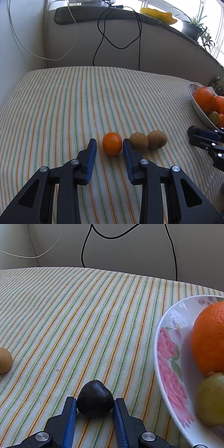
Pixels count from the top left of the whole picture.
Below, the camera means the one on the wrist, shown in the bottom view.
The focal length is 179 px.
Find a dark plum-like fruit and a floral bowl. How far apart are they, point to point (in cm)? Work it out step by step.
Dark plum-like fruit: pixel (95, 398), depth ≈ 11.3 cm
Floral bowl: pixel (171, 363), depth ≈ 11.6 cm
Offset in the image plane ≈ 5.8 cm
Depth offset = 11.6 - 11.3 = 0.3 cm
Distance = √(offset in the image plane² + depth offset²) = √(5.8² + 0.3²) = 5.8 cm
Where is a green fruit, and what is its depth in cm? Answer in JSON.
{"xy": [220, 398], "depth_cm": 7.6}
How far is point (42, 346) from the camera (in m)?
0.173
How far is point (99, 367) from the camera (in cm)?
15.0
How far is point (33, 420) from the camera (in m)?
0.125
